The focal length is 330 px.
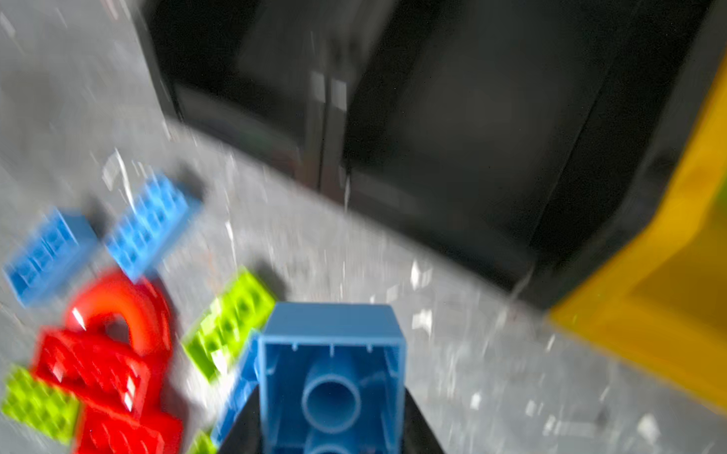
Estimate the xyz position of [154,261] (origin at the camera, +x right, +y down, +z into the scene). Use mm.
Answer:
(-150, 23, 225)

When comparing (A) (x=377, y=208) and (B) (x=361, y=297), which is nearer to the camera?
(A) (x=377, y=208)

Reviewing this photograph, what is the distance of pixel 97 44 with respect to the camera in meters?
0.26

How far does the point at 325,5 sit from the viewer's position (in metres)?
0.22

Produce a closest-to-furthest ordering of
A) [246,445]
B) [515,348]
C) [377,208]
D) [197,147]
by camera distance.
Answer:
[246,445] < [377,208] < [515,348] < [197,147]

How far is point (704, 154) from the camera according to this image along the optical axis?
11.3 cm

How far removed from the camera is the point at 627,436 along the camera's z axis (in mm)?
181

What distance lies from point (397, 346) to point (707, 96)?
12.5cm

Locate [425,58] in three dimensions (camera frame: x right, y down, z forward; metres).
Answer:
(0.036, -0.097, 0.204)

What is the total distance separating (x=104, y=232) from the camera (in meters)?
0.24

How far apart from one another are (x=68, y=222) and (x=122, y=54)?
0.447ft

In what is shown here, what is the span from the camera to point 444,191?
0.651 feet

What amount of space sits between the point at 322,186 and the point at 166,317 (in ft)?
0.48

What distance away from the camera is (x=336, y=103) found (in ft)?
0.45

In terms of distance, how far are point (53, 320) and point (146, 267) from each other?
10.4cm

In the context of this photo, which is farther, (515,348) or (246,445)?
(515,348)

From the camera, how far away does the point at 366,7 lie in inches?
5.24

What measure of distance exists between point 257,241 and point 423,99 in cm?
13.6

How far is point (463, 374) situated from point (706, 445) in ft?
0.35

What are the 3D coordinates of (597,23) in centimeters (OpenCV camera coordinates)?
(12.7, -10.6, 19.3)

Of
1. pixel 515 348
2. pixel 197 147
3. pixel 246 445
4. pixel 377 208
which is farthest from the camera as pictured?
pixel 197 147

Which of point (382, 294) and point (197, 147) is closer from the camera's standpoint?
point (382, 294)

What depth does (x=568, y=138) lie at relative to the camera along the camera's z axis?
190 mm
